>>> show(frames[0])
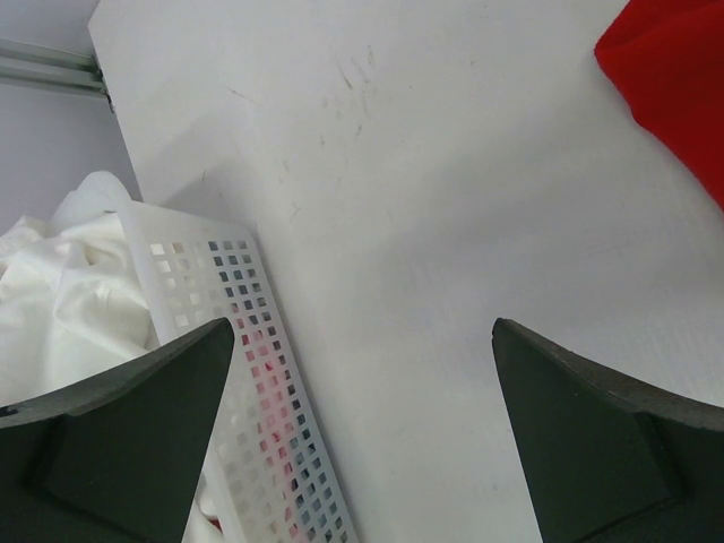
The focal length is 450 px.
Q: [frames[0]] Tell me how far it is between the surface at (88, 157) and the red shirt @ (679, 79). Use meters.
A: 0.525
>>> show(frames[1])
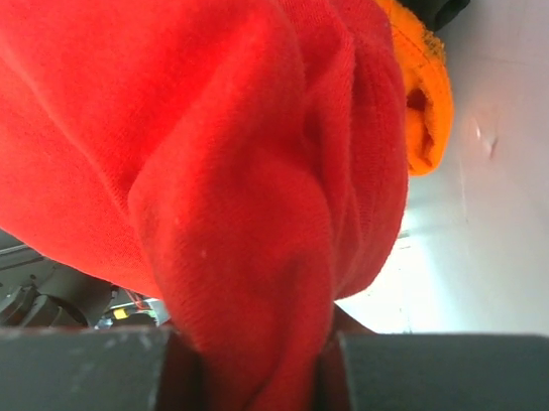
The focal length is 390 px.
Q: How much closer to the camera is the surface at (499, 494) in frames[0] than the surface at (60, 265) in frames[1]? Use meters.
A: 0.113
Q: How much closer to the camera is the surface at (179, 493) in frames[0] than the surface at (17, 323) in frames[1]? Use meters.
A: 0.151
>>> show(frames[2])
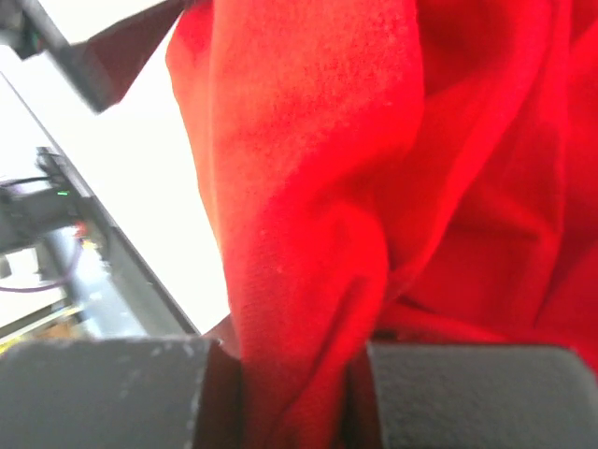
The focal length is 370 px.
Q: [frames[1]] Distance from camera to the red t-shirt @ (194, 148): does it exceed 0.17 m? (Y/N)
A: N.
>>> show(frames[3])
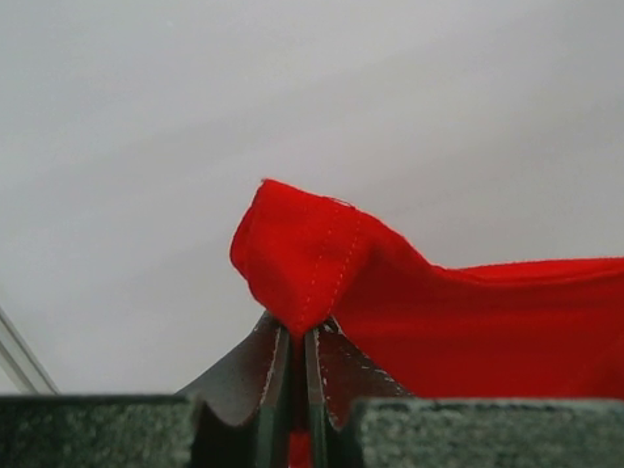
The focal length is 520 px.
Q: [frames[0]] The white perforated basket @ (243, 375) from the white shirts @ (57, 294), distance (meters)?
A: 0.111
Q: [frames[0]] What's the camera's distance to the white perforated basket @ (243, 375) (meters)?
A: 0.267
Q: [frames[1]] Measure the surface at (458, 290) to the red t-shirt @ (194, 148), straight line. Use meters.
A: 0.234
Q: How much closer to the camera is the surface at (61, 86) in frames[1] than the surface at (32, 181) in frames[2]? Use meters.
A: 0.456
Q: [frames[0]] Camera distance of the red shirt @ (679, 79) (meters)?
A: 0.163
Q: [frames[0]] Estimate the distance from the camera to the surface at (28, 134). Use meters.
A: 0.440
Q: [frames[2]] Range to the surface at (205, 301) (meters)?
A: 0.382
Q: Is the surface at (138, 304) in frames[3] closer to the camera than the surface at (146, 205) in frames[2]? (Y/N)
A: N.
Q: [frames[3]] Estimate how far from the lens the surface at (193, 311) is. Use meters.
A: 0.713
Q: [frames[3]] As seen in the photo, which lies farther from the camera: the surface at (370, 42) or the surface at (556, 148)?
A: surface at (556, 148)
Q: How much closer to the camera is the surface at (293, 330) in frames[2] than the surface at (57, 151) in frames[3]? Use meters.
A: 0.510
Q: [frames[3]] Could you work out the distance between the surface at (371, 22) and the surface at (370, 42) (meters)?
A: 0.022
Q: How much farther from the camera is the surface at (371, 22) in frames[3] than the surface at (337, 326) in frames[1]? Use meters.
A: 0.525
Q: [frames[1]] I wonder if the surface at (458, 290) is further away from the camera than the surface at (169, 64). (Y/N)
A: Y.
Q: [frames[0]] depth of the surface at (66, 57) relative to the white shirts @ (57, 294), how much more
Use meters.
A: 0.220
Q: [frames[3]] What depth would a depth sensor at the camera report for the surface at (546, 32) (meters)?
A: 0.664
